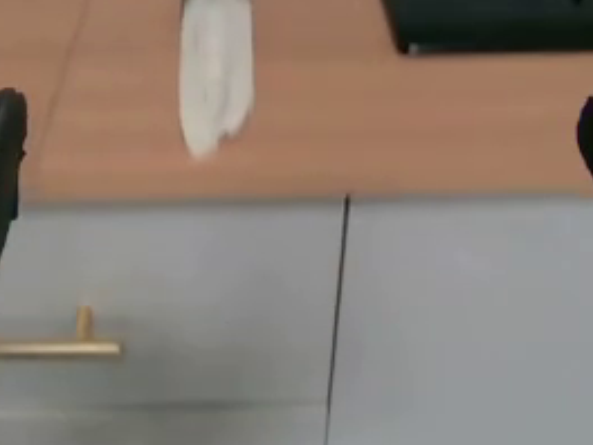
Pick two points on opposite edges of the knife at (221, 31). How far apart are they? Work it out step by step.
Actual size ≈ 4.1 cm
Edges: (180, 31), (252, 31)
Apparent size = 252 - 180 = 72 px
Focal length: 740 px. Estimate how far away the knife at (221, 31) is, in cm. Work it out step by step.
Distance from the camera = focal length · actual size / apparent size = 740 · 4.1 / 72 = 42.1 cm
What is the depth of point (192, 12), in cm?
43.2
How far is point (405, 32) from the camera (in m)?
0.434
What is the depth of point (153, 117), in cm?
38.0
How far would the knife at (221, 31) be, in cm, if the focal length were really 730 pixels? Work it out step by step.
Distance from the camera = focal length · actual size / apparent size = 730 · 4.1 / 72 = 41.6 cm
